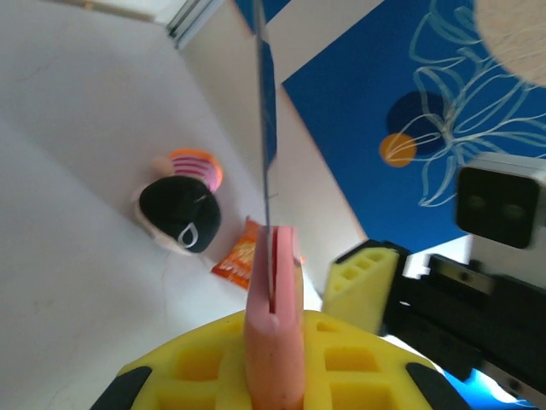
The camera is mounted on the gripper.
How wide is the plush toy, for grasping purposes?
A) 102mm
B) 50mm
A
